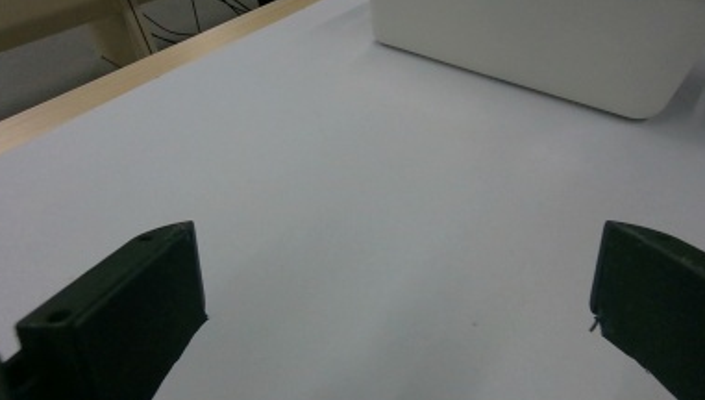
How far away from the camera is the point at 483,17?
12.59 inches

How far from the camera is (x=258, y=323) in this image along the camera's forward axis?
204 millimetres

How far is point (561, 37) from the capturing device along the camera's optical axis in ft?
0.959

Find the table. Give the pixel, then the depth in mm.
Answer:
[361, 213], 254 mm

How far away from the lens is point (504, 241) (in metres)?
0.233

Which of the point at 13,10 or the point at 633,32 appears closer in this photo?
the point at 633,32

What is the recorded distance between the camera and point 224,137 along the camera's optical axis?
1.041 feet

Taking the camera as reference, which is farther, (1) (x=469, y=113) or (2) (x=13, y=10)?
(2) (x=13, y=10)

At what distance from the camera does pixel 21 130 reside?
1.213 feet

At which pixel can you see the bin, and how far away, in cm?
(544,39), 30.1 cm

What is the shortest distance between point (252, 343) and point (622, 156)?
275mm

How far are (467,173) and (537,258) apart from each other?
7.8 cm

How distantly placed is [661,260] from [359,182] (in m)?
0.211

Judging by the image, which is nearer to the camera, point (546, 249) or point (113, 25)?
point (546, 249)

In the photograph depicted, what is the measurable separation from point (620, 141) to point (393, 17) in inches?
8.75

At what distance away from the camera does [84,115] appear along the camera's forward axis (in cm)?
34.7

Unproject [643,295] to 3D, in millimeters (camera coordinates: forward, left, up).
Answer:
(75, -56, -18)

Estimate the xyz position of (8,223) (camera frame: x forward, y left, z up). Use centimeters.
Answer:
(26.1, 21.9, -1.5)

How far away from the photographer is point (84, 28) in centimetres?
202.4
